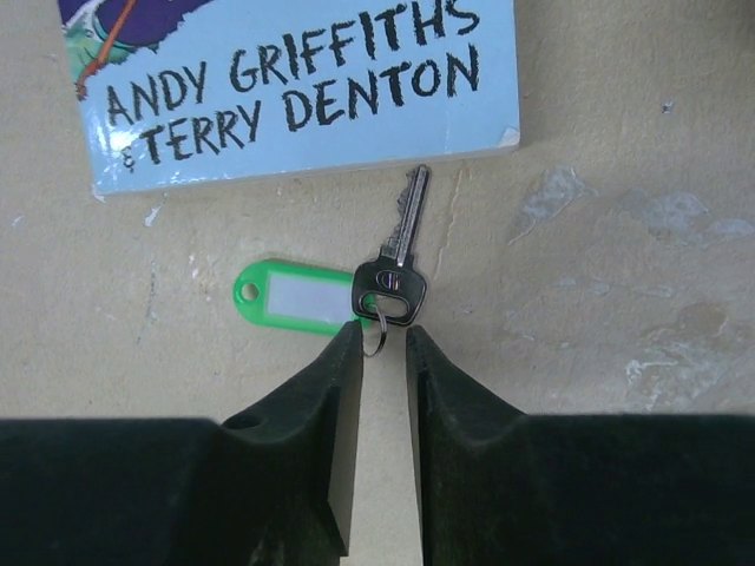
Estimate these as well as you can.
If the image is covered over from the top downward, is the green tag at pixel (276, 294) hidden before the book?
no
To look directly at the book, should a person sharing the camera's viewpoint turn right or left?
left
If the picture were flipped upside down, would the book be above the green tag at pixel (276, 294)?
no
